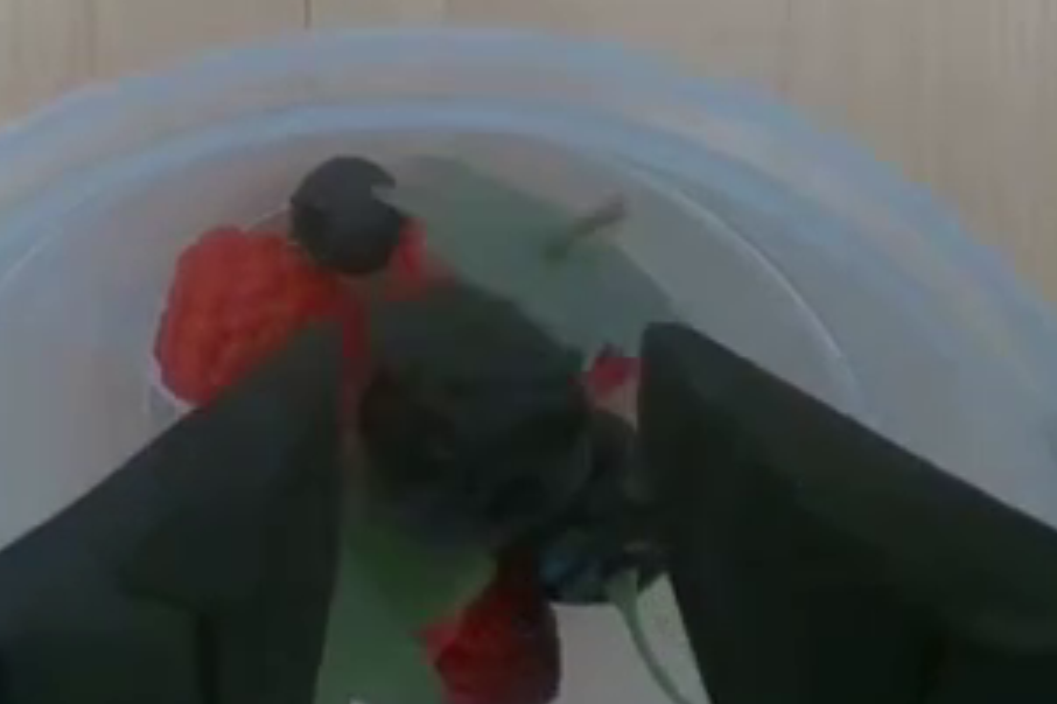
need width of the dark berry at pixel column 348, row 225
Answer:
1.3 cm
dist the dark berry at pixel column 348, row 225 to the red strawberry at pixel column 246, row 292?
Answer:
1.4 cm
